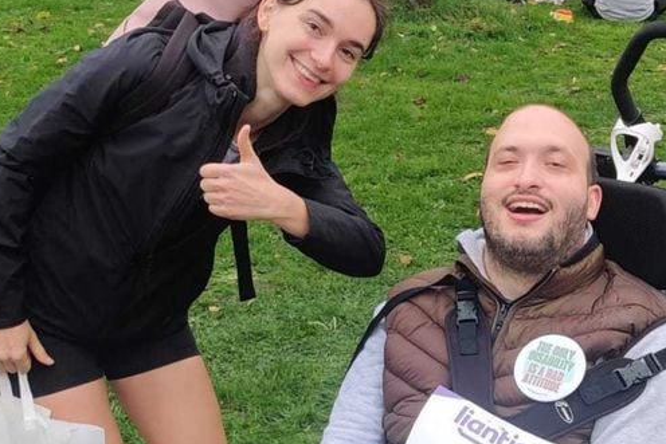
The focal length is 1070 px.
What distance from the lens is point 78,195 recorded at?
7.99ft

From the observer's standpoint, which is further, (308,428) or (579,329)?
(308,428)

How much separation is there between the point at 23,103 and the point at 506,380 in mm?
5725

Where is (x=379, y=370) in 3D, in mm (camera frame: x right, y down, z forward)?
(115, 369, 2637)

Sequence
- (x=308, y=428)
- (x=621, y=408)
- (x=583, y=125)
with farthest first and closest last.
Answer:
(x=583, y=125), (x=308, y=428), (x=621, y=408)

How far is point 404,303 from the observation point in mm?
2646

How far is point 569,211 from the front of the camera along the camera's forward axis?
8.33 ft

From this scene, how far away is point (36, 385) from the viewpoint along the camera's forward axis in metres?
2.53

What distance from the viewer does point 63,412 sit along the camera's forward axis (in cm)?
254

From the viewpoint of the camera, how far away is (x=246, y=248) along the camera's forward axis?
2685 mm

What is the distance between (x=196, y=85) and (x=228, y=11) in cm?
44

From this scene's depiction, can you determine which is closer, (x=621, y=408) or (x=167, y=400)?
(x=621, y=408)

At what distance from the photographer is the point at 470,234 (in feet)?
9.14

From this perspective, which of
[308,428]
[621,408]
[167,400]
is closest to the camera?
[621,408]

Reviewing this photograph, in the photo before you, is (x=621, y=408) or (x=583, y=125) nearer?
(x=621, y=408)

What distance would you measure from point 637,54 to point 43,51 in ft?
21.6

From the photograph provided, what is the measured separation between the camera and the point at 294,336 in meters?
4.53

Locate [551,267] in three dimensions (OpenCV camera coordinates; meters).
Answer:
(0.52, 0.11, 2.52)

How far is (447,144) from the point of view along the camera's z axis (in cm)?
652

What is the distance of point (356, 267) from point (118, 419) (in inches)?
70.8

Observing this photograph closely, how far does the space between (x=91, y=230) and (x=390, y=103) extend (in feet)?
16.0

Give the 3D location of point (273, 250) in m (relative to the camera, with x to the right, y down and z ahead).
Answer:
(-0.29, 0.14, 5.26)

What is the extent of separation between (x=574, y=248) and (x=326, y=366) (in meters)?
1.93
